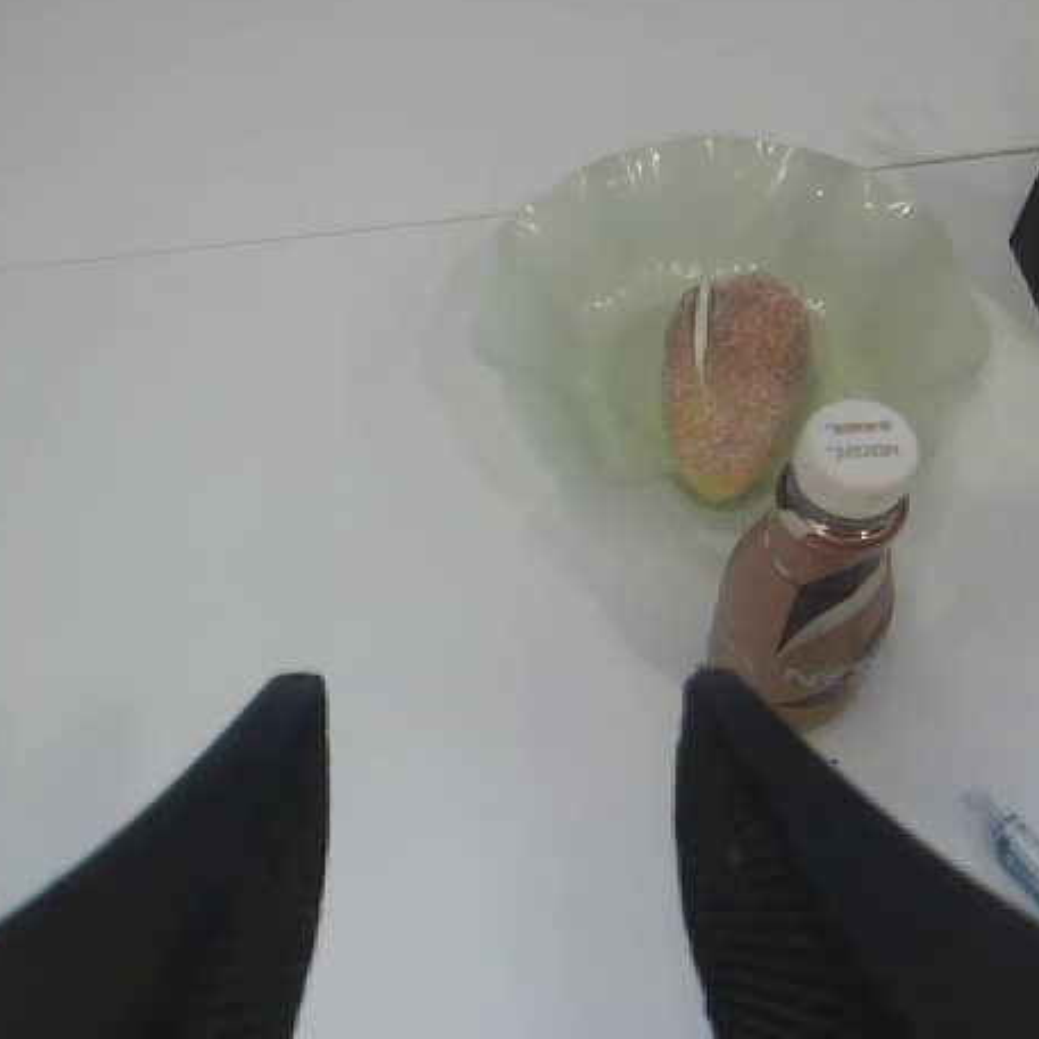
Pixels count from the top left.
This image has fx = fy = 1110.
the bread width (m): 0.059
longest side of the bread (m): 0.099
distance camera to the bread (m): 0.460
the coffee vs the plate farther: plate
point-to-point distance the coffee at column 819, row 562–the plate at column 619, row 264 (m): 0.255
